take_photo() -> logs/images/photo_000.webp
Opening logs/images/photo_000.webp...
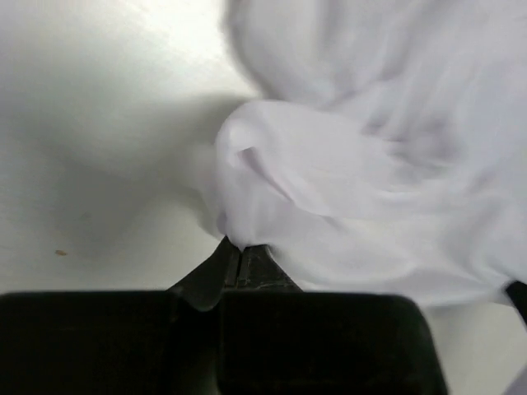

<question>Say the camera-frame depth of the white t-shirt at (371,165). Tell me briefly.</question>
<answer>About 23.5 centimetres from the camera.</answer>
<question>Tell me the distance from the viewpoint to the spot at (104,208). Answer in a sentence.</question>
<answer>The depth is 20.1 centimetres.</answer>
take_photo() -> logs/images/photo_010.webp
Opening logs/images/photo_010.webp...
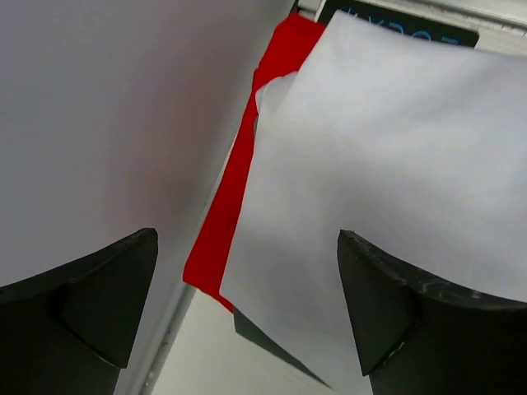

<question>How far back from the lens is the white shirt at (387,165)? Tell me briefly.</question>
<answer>Estimated at 19.0 centimetres.</answer>
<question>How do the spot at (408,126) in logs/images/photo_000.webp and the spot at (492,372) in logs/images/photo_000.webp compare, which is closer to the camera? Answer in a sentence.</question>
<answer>The spot at (408,126) in logs/images/photo_000.webp is closer to the camera.</answer>
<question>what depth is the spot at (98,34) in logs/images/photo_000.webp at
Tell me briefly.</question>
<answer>Close to 16.6 centimetres.</answer>
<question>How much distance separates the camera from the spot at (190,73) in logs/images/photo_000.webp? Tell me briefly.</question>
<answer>Roughly 19.1 centimetres from the viewpoint.</answer>
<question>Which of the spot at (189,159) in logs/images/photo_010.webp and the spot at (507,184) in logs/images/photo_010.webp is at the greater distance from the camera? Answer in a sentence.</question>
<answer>The spot at (189,159) in logs/images/photo_010.webp is further away.</answer>
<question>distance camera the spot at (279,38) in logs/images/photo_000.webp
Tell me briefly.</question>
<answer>About 19.2 centimetres from the camera.</answer>
